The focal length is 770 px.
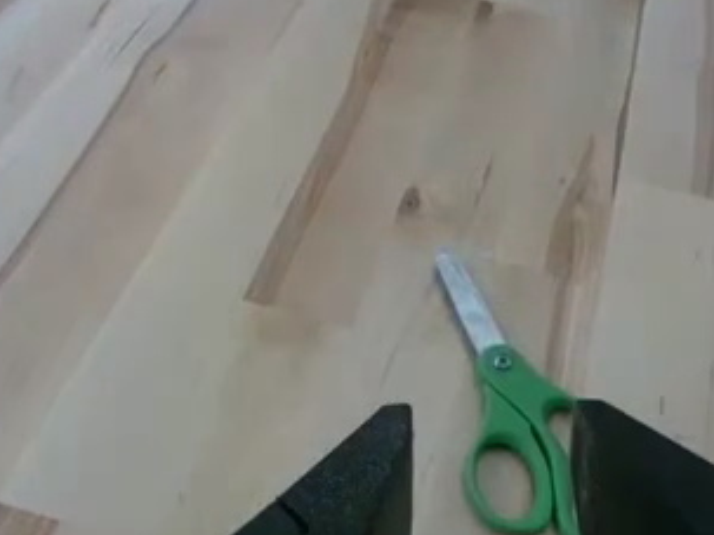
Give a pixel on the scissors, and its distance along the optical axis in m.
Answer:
[510,434], 0.254 m

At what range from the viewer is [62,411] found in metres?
0.265

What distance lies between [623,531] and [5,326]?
0.843 feet

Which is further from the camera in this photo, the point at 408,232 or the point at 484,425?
the point at 408,232

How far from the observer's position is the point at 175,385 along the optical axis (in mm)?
270

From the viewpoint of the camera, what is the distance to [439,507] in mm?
242

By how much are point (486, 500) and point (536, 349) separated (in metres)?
0.063

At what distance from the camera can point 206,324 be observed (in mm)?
286

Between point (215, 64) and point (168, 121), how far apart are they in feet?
0.143

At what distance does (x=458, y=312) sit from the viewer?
0.942 ft

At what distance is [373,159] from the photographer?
0.338 meters

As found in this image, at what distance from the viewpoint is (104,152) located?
1.117ft

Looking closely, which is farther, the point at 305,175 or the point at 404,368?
the point at 305,175

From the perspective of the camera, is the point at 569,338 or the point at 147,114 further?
the point at 147,114

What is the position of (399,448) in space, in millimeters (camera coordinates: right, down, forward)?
(5, 21, 88)

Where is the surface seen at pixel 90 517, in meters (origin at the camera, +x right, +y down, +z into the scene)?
(-0.083, 0.078, 0.242)

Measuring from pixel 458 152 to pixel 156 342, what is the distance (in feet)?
0.504

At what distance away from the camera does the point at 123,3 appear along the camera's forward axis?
40.6 centimetres
